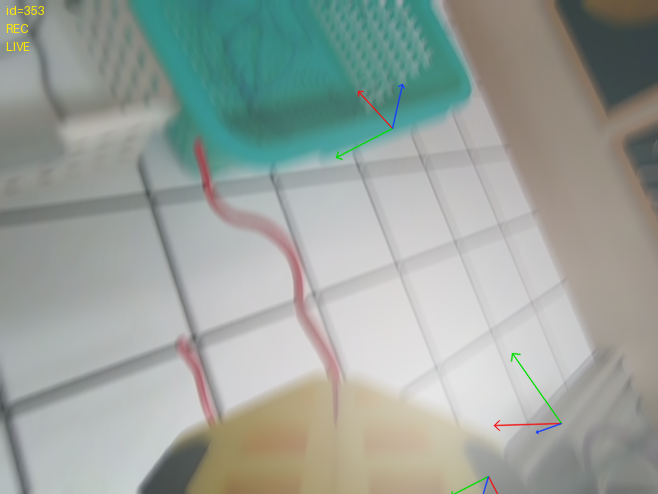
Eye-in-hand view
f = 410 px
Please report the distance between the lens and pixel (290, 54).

38.0 cm

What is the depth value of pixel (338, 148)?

23.6 cm

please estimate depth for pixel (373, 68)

38.5 cm

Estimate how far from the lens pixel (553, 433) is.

43.8 cm

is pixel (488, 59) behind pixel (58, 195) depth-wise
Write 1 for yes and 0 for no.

1

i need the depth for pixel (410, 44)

35.8 cm

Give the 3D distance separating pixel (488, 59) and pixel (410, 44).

33.8 cm

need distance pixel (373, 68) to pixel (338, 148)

19.1 cm

